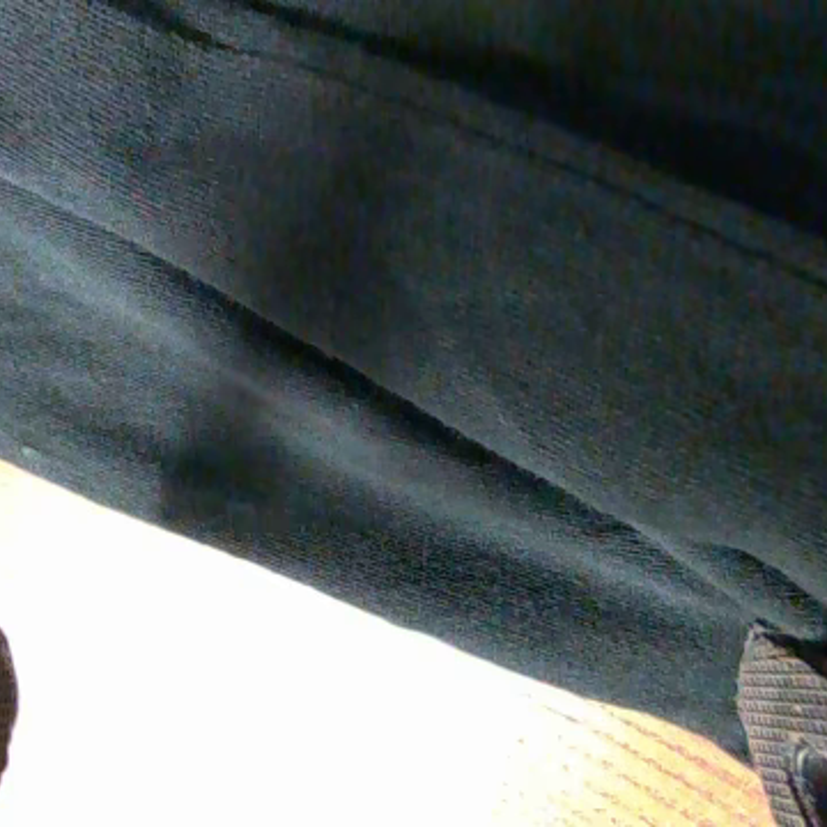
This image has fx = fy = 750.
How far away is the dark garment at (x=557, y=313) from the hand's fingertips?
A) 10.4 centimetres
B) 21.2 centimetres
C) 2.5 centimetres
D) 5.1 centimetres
D)
